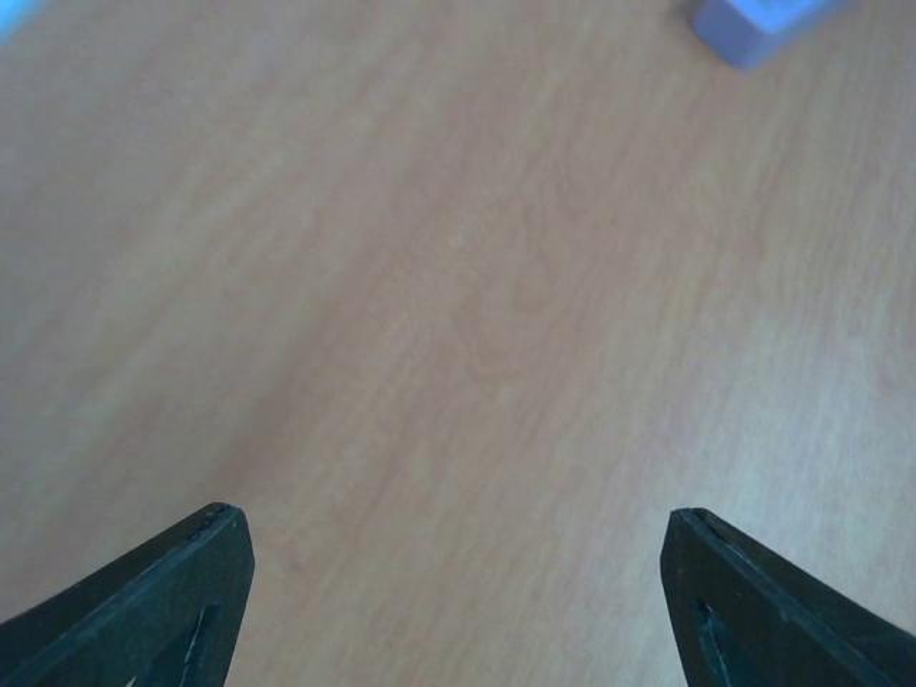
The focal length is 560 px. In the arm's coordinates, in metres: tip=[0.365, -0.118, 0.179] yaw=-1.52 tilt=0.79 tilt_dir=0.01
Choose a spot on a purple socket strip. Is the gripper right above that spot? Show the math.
Purple socket strip: at (746, 29)
Spot straight below the gripper: (446, 535)
Gap right in the image ≈ 0.176 m
Gap up in the image ≈ 0.285 m
Image right, in the arm's axes = (cos(yaw), sin(yaw)) = (cos(-1.52), sin(-1.52)) = (0.051, -0.999)
Image up, in the arm's axes = (-sin(yaw), cos(yaw)) = (0.999, 0.051)
Move = gap right × image right + gap up × image up = 0.176 × (0.051, -0.999) + 0.285 × (0.999, 0.051) = (0.294, -0.161) m
Target = tip + move = (0.365, -0.118) + (0.294, -0.161) = (0.659, -0.279) m
Length of the move = √(0.294² + (-0.161)²) = 0.335 m
Lined up (within 0.02 m)? 0.335 ≥ 0.02, so no
